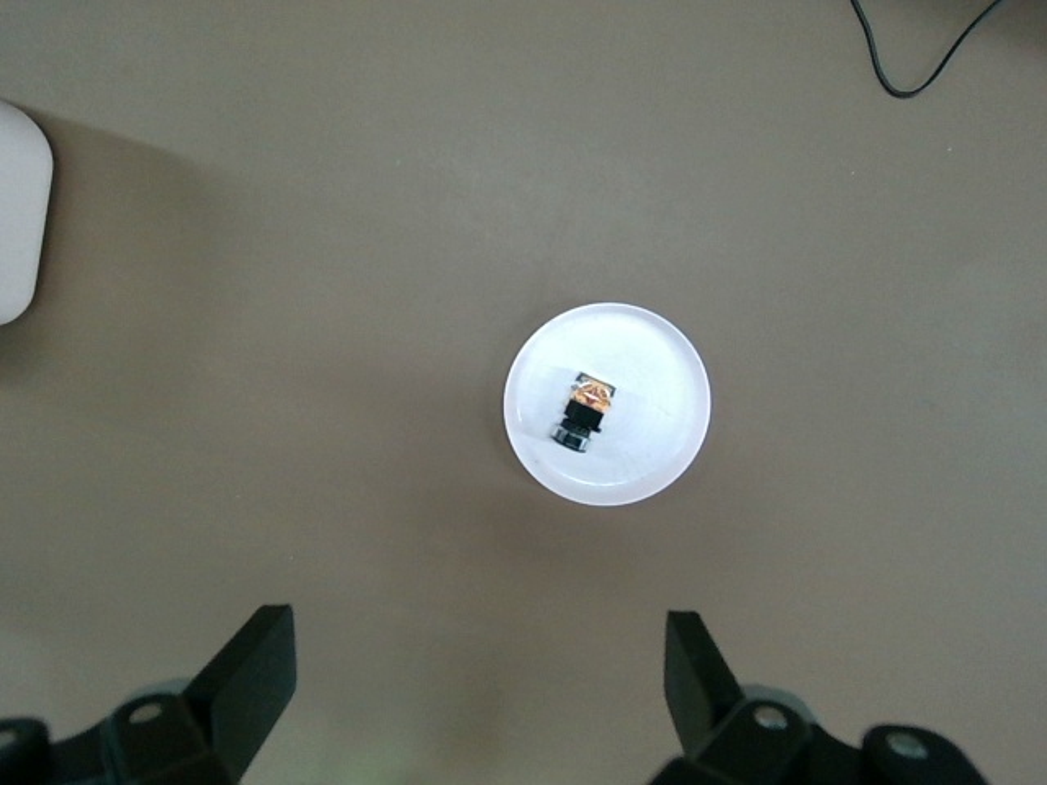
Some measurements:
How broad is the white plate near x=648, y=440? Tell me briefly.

The white plate near x=648, y=440 measures 18.5 centimeters across.

